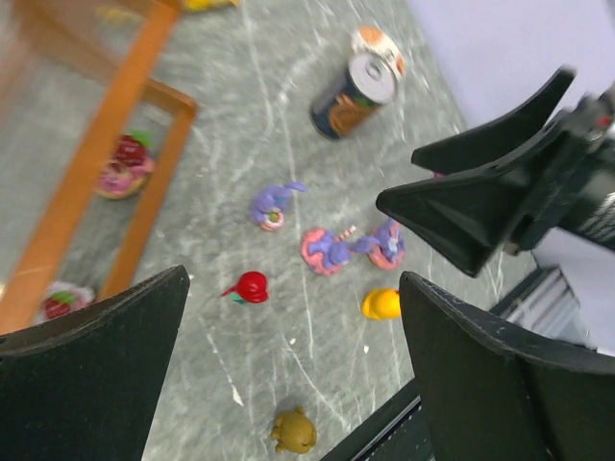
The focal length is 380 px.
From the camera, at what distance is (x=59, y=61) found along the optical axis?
39.7cm

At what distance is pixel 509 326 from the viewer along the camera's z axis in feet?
0.296

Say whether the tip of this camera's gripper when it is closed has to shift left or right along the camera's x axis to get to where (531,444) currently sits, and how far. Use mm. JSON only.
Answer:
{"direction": "right", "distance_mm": 45}

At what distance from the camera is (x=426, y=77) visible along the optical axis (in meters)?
0.695

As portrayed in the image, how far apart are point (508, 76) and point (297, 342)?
23.75 inches

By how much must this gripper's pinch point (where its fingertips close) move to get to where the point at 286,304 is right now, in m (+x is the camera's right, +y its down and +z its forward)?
(-0.018, 0.070, 0.309)

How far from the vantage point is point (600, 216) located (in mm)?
209

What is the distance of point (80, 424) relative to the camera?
0.267 ft

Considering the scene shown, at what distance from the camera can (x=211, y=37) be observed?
1.644 ft

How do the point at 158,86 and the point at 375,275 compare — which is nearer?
the point at 158,86

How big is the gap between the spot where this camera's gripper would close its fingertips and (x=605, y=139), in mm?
167

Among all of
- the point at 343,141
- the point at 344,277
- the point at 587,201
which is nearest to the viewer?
the point at 587,201

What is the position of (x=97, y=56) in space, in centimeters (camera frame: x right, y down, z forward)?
(-21.3, -18.1, 38.0)

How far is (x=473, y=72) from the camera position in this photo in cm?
72.1

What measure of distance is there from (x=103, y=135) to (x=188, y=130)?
7.30 inches

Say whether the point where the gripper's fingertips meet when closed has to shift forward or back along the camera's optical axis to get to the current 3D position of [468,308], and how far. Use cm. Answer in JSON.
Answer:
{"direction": "back", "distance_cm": 4.8}

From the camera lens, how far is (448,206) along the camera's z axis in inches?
8.91

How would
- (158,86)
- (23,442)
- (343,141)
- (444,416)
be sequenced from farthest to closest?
(343,141) → (158,86) → (444,416) → (23,442)

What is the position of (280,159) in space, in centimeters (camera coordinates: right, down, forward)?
(-3.5, -9.8, 50.4)

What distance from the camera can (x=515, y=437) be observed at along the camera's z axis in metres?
0.068

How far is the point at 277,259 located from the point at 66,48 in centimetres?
31.6

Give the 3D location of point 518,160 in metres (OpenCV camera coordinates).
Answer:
(0.106, -0.036, 0.186)

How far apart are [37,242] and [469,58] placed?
30.17 inches

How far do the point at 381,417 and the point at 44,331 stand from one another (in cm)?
48.3

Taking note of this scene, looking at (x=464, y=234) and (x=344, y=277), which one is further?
(x=344, y=277)

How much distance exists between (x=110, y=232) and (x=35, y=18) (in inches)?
8.30
